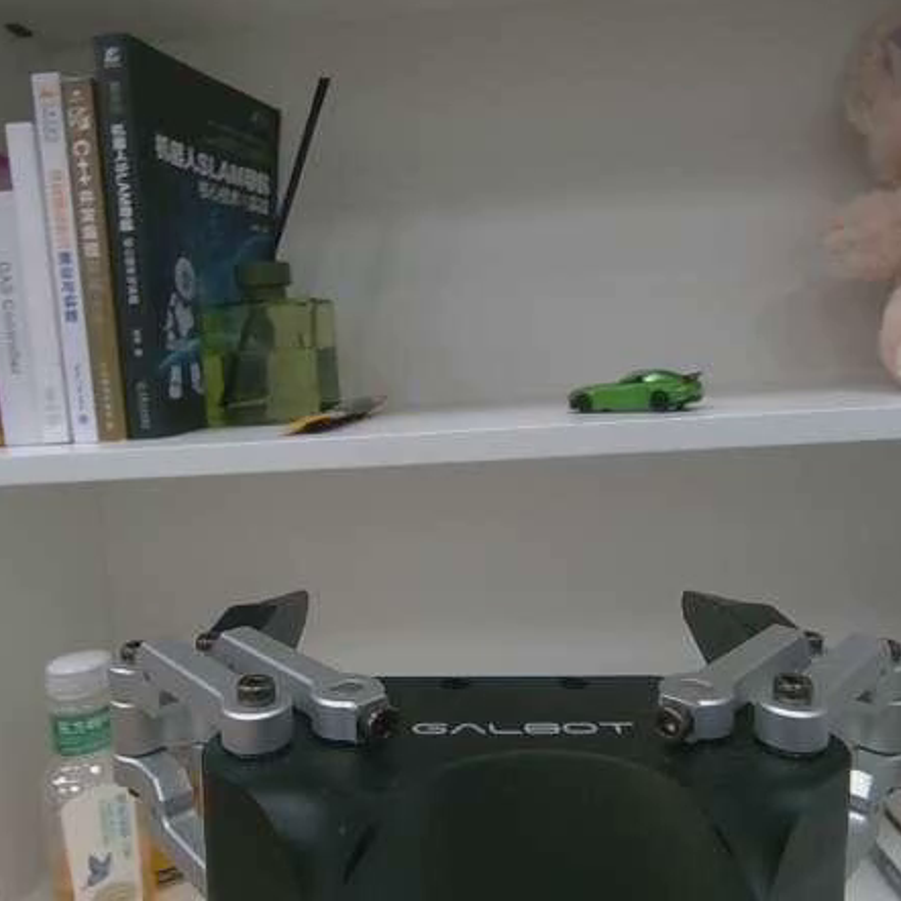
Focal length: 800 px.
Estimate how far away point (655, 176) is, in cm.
65.5
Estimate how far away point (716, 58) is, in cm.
64.0
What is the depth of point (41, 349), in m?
0.528
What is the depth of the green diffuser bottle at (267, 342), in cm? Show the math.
True size ≈ 9.3 cm
Edge pixels: (204, 347), (332, 337)
Size in pixels = √((332 - 204)² + (347 - 337)²) = 128 px
Distance from the camera = focal length × true size / size in pixels = 800 × 9.3 / 128 = 58.1 cm
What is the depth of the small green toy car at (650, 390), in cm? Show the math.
True size ≈ 7.9 cm
Edge pixels: (571, 392), (701, 389)
Size in pixels = √((701 - 571)² + (392 - 389)²) = 130 px
Distance from the camera = focal length × true size / size in pixels = 800 × 7.9 / 130 = 48.6 cm
